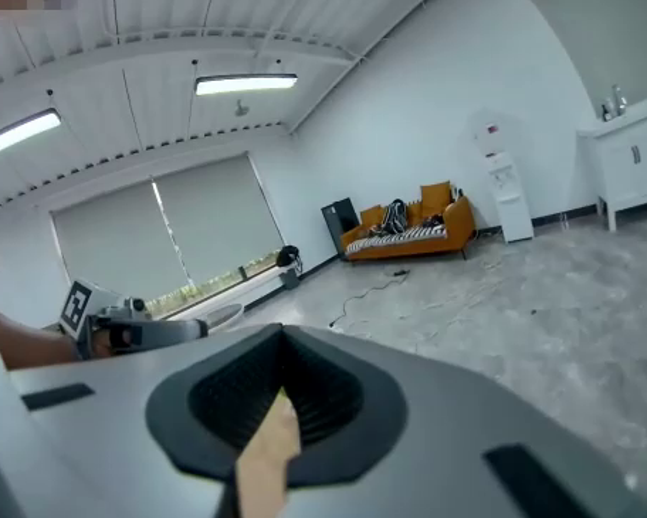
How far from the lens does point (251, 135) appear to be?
3372mm

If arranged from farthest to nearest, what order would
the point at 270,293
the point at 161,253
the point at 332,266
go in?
1. the point at 332,266
2. the point at 270,293
3. the point at 161,253

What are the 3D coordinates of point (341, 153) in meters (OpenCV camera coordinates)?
(0.349, -1.778, 3.390)

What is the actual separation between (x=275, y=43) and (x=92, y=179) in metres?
3.18

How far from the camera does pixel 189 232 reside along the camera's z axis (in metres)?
2.98

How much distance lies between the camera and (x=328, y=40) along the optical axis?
72.16 inches

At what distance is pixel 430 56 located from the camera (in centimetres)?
174.5

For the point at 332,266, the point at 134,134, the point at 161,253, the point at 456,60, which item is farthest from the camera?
the point at 332,266

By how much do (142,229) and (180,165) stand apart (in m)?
1.24

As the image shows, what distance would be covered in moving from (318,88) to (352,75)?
61.9cm

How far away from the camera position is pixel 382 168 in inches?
118.78

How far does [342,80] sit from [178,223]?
138.04 inches

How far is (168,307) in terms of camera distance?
2.82 metres

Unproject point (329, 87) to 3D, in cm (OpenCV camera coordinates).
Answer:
(19.9, -263.3, 268.5)

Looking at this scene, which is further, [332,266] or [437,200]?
[332,266]

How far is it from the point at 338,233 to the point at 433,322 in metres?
2.52

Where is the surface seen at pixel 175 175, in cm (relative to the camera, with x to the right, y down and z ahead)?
(-244.5, -134.3, 281.7)

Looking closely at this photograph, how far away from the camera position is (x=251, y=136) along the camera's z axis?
337.2 cm

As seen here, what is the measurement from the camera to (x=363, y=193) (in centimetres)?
348.3

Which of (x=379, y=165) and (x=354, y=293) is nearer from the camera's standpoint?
(x=354, y=293)

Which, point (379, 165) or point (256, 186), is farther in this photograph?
point (256, 186)

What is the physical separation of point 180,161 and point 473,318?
418.4 centimetres

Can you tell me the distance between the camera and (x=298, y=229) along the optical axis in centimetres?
402.7
